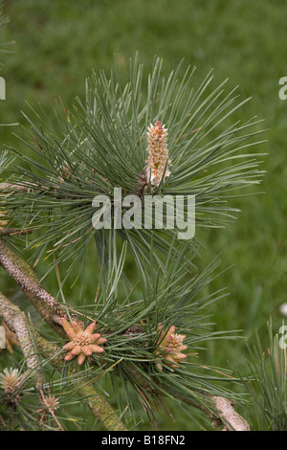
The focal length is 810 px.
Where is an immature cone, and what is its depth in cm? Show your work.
Pixel: (157, 154)
Endpoints: (157, 185), (158, 121)
Span in pixels = sqrt((158 - 157)**2 + (185 - 121)**2) = 64 px
Actual span ~ 6.3 cm
Depth = focal length * actual span / span in pixels = 810 * 6.3 / 64 = 79.7 cm
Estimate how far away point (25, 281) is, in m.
0.792
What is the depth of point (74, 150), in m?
0.814
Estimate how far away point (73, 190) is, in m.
0.818
